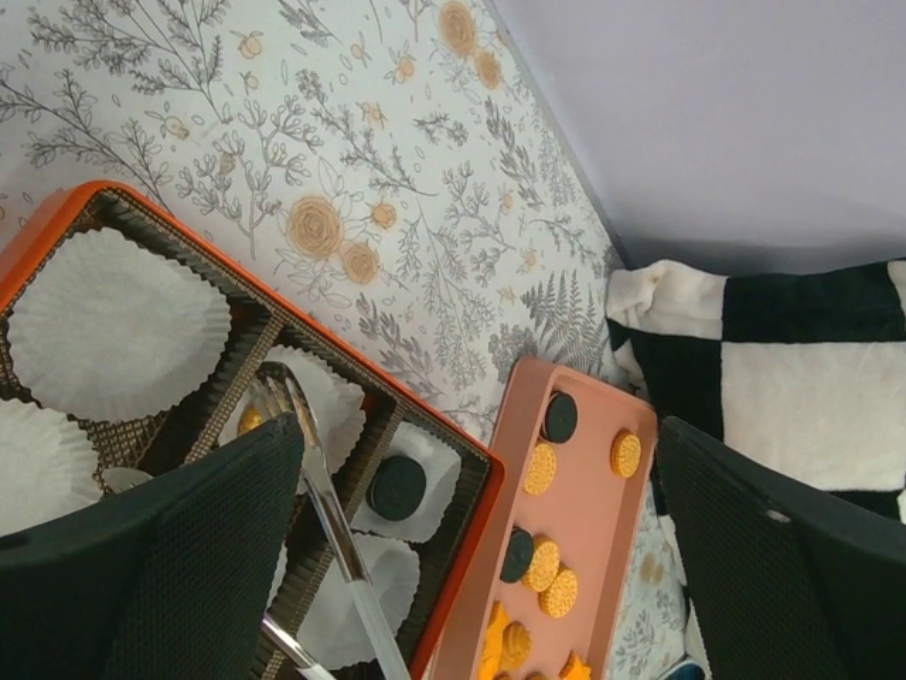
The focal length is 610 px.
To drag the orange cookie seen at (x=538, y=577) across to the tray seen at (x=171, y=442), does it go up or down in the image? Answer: up
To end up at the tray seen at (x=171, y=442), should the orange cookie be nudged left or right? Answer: left
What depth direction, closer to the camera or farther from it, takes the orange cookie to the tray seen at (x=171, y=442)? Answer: closer
